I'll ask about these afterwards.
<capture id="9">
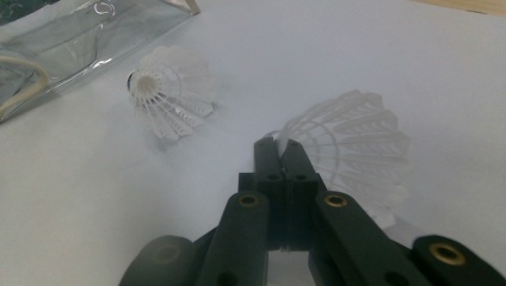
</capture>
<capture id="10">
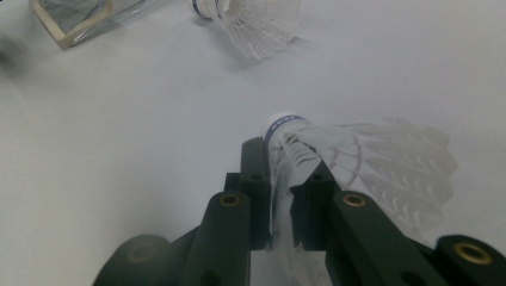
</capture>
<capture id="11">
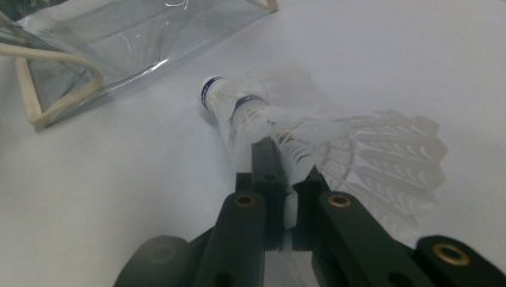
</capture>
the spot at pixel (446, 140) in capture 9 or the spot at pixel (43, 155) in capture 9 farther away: spot at pixel (43, 155) in capture 9
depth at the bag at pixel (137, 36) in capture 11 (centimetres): 28.0
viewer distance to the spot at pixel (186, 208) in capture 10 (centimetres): 13.2
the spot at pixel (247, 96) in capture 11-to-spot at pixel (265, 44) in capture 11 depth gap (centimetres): 6.2
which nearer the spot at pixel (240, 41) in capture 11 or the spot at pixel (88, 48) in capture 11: spot at pixel (240, 41) in capture 11
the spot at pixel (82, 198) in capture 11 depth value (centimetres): 16.5
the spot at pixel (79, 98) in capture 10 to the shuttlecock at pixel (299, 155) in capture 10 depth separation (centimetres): 11.9
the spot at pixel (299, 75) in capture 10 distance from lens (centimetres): 17.8
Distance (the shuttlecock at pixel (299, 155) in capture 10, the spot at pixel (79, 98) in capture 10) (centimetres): 20.3
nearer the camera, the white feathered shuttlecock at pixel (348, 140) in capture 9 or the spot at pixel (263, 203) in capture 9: spot at pixel (263, 203) in capture 9
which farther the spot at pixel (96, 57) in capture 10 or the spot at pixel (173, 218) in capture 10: spot at pixel (96, 57) in capture 10
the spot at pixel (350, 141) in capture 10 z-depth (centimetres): 12.1
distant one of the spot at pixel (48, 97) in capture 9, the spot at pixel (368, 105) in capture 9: spot at pixel (48, 97) in capture 9
